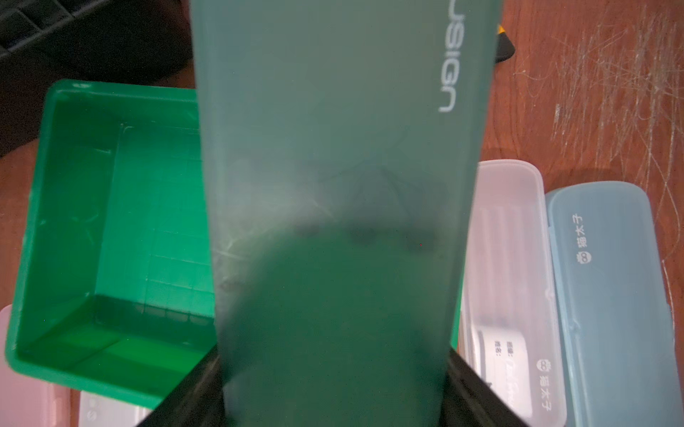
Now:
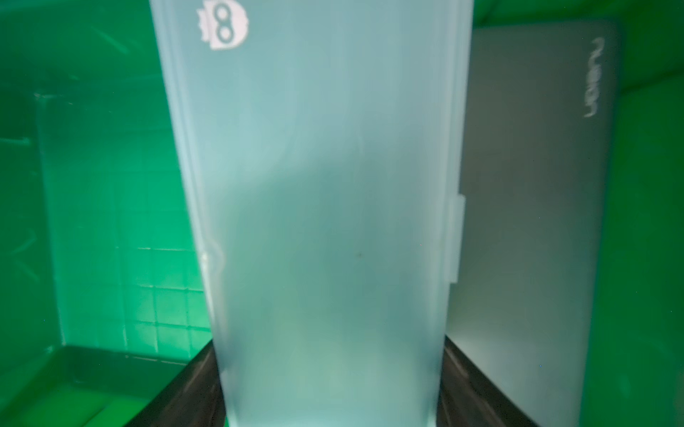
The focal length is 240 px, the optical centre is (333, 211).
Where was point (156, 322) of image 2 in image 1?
[169, 284]
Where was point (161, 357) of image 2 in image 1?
[168, 308]
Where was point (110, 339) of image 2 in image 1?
[133, 293]
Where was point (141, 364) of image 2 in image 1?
[152, 312]
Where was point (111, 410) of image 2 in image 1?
[124, 343]
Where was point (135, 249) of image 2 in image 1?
[166, 232]
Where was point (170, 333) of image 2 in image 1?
[178, 292]
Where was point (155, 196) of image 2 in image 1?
[188, 200]
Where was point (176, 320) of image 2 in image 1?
[185, 283]
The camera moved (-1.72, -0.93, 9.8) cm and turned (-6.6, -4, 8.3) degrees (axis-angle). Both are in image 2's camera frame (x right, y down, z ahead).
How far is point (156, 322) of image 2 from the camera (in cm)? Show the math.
Same point in image 1: (169, 284)
Lens distortion: small
With the camera's turn undone = (169, 284) rotated by (6.6, 4, -8.3) degrees = (206, 272)
Shift in x = 206 − 156 = 50 px
Pixels from centre = 206 − 333 = -127 px
Depth = (focal length × move right − pixels from centre × move ahead) / shift = (240 × (-1.72) − (-127) × 9.8) / 50 = (-412.8 − (-1244.6)) / 50 = 831.8 / 50 = 16.6 cm
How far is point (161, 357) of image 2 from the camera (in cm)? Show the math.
Same point in image 1: (168, 308)
Lens distortion: small, but non-square pixels can throw off triangulation
Depth by eye ≈ 16.7 cm
